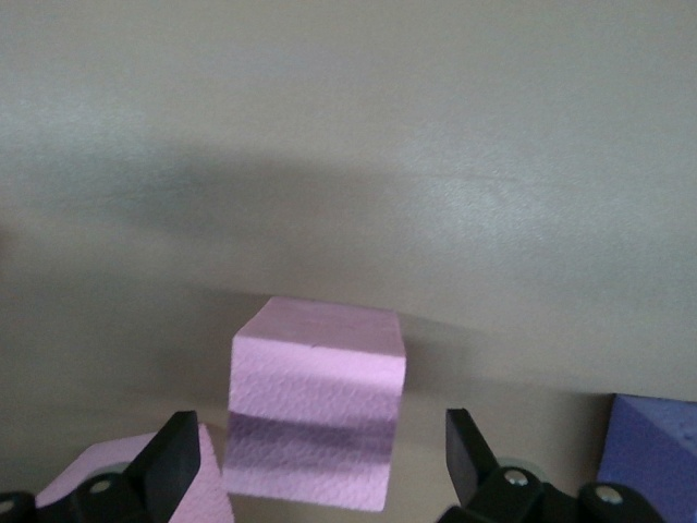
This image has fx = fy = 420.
A box must be placed so both the purple block near x=318, y=373 and the purple-blue block near x=649, y=457 are to its right in the image. Which one should it sit just beside, the purple block near x=318, y=373 or the purple-blue block near x=649, y=457?
(A) the purple block (B) the purple-blue block
A

Turning the picture a quarter turn clockwise, is the purple block near x=318, y=373 then below or above the pink block near x=204, y=503?
(A) below (B) above
A

If only the left half of the picture were blacked out, would the purple-blue block near x=649, y=457 be mostly blacked out too?
(A) no (B) yes
A

If you push the pink block near x=204, y=503 sideways from its right side, as seen from the camera, does it move away from the gripper or toward the gripper?
(A) away from the gripper (B) toward the gripper
A

